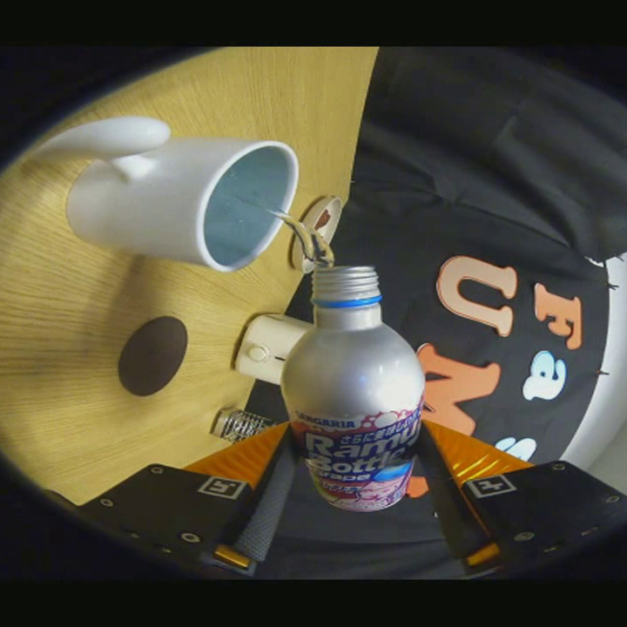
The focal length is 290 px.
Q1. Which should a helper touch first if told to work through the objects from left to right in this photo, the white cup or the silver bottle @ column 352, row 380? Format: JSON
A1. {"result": "the white cup"}

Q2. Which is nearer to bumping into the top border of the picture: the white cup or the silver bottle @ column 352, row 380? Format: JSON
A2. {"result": "the white cup"}

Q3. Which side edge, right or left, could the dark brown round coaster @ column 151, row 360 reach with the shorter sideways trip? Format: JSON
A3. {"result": "left"}

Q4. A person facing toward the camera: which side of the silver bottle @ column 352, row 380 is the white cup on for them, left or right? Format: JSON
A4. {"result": "right"}

